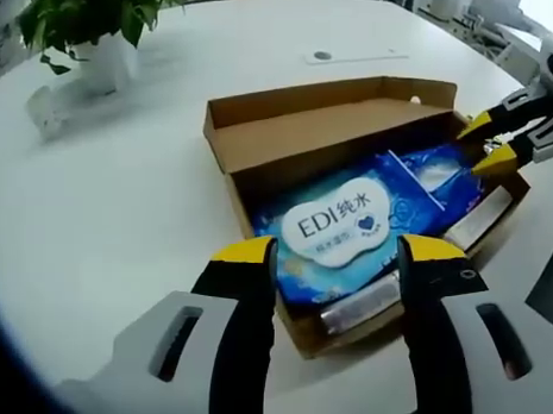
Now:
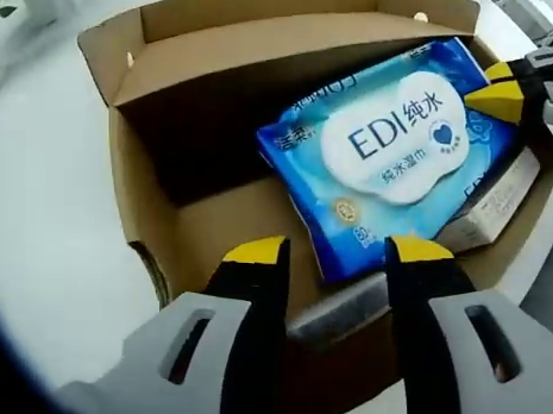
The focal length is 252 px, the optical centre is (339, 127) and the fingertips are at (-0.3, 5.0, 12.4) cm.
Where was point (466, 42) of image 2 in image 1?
[449, 116]
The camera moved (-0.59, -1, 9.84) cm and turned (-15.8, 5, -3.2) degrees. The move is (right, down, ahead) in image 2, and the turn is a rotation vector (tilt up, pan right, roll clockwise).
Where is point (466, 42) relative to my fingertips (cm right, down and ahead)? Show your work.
Same point in image 1: (449, 116)
Lens distortion: too large to triangulate
Estimated depth ≈ 21.4 cm
Right of the camera ≈ 12.4 cm
Down from the camera ≈ -8.3 cm
From the fingertips = (right, down, depth) - fingertips = (12.4, -8.3, 21.4) - (-0.3, 5.0, 12.4) = (12.7, -13.3, 9.0) cm
Between the fingers? no
